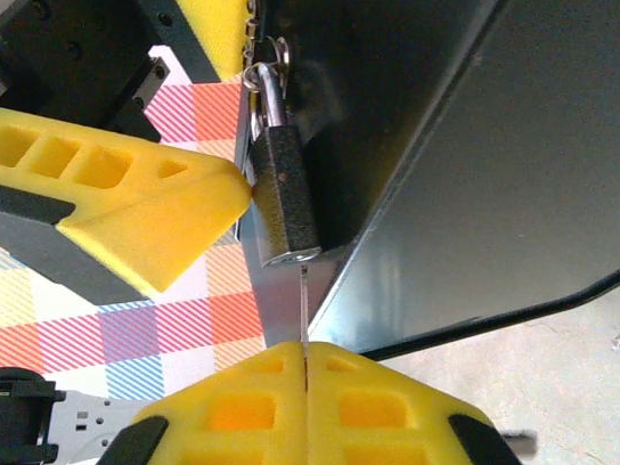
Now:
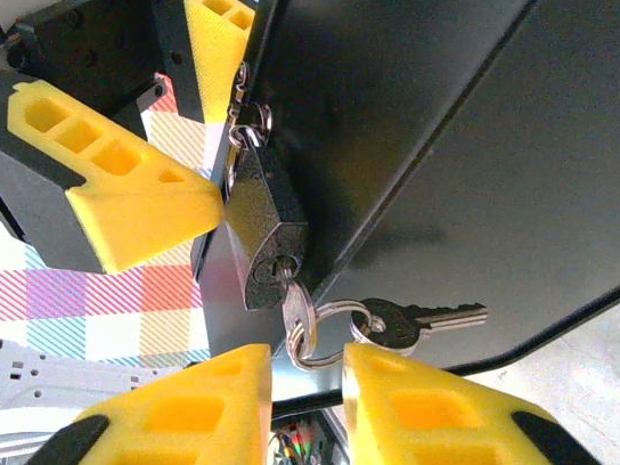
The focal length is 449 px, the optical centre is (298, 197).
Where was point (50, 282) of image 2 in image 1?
[122, 322]
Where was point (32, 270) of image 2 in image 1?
[103, 313]
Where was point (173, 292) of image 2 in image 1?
[241, 320]
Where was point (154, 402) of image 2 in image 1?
on the gripper
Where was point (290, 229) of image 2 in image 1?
moved
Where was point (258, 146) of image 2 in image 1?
moved
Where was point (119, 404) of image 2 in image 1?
on the gripper
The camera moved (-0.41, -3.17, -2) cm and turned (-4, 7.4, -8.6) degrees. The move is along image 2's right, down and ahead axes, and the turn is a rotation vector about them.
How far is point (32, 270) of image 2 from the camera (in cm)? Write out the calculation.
Match in image 1: (103, 313)
Lens distortion: small
With the camera's turn undone = (103, 313) rotated by (4, -7.4, 8.6) degrees = (19, 251)
Shift in y = 251 - 270 = -19 px
Pixels from centre = 251 - 197 = 54 px
Depth = (focal length * move down - pixels from centre * move ahead) / shift = (449 * (-3.17) - 54 * (-2)) / (-19) = (-1423.33 - (-108)) / (-19) = -1315.33 / (-19) = 69.2 cm
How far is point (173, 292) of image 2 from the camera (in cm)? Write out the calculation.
Match in image 1: (241, 320)
Lens distortion: small
With the camera's turn undone = (241, 320) rotated by (4, -7.4, 8.6) degrees = (167, 276)
Shift in y = 276 - 292 = -16 px
Pixels from centre = 276 - 197 = 79 px
Depth = (focal length * move down - pixels from centre * move ahead) / shift = (449 * (-3.17) - 79 * (-2)) / (-16) = (-1423.33 - (-158)) / (-16) = -1265.33 / (-16) = 79.1 cm
